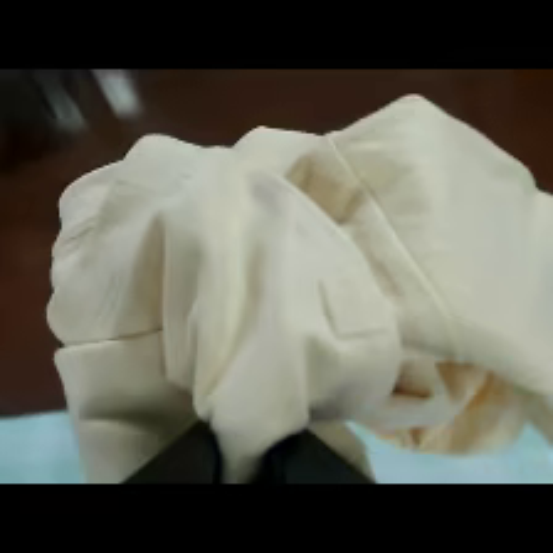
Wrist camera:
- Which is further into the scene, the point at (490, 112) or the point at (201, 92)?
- That would be the point at (201, 92).
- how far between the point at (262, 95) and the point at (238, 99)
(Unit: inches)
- Around 1.3 inches.
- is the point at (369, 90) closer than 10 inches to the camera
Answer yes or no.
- no
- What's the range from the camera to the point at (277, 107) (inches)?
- I'd estimate 27.6 inches.
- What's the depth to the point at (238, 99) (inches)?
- Somewhere near 28.4 inches.
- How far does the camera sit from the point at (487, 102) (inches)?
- About 25.5 inches from the camera.
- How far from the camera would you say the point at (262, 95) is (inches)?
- Looks like 28.2 inches.
